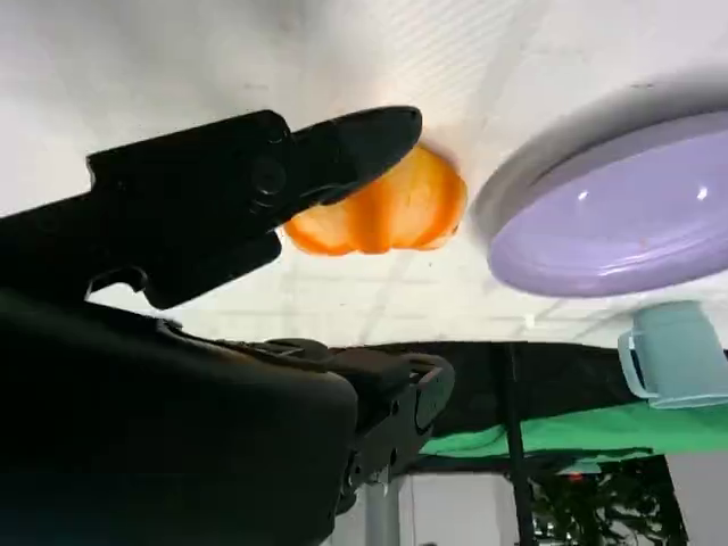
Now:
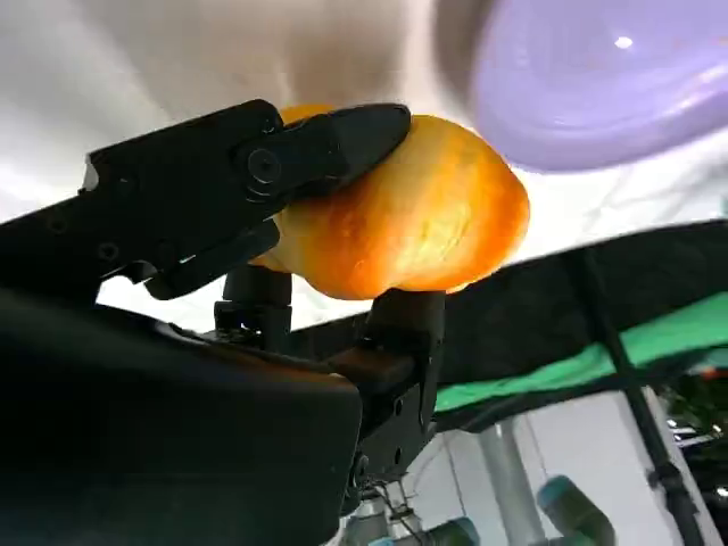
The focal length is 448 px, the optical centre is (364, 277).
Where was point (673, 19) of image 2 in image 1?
[617, 224]
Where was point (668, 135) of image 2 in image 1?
[598, 288]
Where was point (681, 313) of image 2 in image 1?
[570, 416]
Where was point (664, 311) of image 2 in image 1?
[558, 411]
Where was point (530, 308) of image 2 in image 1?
[454, 382]
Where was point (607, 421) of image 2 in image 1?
[481, 500]
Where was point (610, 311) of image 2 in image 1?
[517, 400]
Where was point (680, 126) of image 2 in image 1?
[607, 285]
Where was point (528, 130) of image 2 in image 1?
[515, 259]
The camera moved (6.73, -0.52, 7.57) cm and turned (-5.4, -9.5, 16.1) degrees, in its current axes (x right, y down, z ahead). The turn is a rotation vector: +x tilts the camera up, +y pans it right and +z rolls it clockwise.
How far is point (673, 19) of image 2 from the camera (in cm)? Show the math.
Same point in image 1: (617, 224)
Lens distortion: small
Without the rotation = (617, 224) rotated by (5.4, 9.5, -16.1) degrees = (697, 82)
Shift in y = 82 - 19 = 63 px
Pixels from centre = 82 - 277 = -195 px
Depth = (focal length × move down - pixels from centre × move ahead) / shift = (448 × (-0.52) - (-195) × 7.57) / 63 = (-232.96 - (-1476.15)) / 63 = 1243.19 / 63 = 19.7 cm
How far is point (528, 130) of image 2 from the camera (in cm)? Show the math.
Same point in image 1: (515, 259)
Lens distortion: small
Without the rotation = (515, 259) rotated by (5.4, 9.5, -16.1) degrees = (587, 158)
Shift in x = 587 - 528 = 59 px
Pixels from centre = 587 - 364 = 223 px
Depth = (focal length × move right - pixels from centre × move ahead) / shift = (448 × 6.73 - 223 × 7.57) / 59 = (3015.04 - 1688.11) / 59 = 1326.93 / 59 = 22.5 cm
